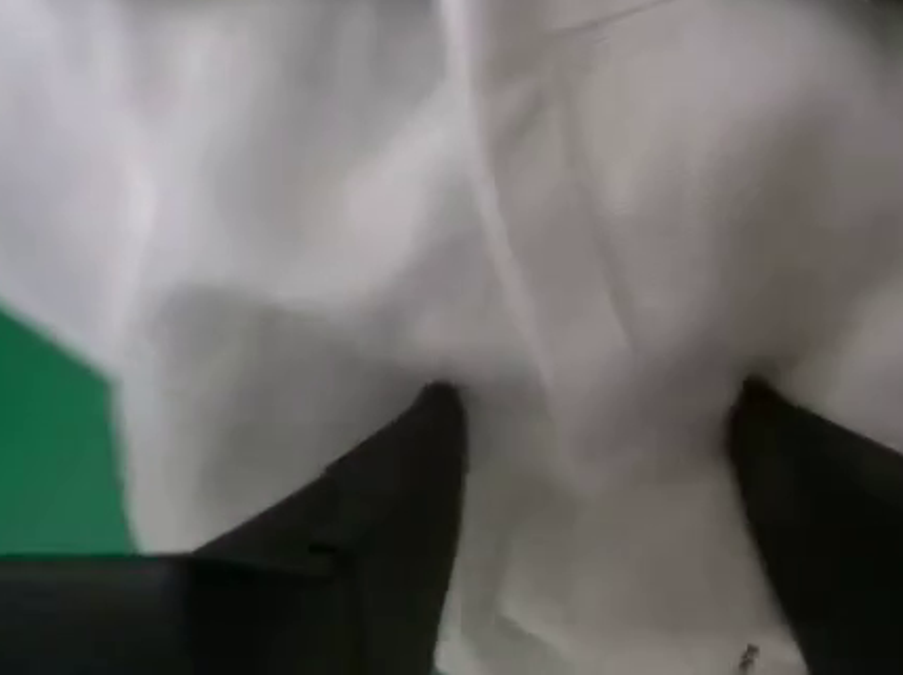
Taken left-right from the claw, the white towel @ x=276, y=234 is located 4.8 centimetres to the left.
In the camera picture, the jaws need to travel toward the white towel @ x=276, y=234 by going up.
